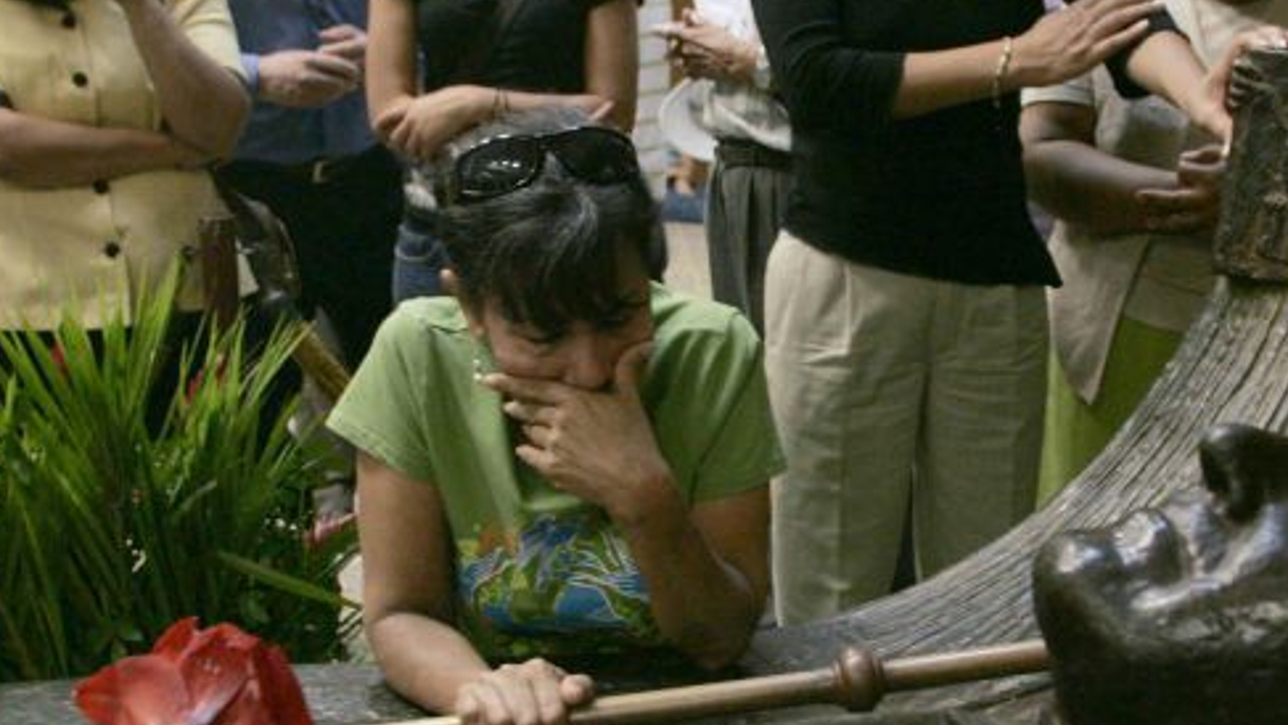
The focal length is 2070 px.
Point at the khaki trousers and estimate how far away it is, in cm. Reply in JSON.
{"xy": [892, 422], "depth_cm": 265.3}
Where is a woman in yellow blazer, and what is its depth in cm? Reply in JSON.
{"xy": [67, 70], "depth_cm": 284.3}
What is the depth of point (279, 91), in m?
3.330
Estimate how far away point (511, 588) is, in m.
2.003
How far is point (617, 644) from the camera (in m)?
2.003
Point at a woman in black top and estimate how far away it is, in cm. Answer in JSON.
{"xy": [929, 107], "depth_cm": 247.1}
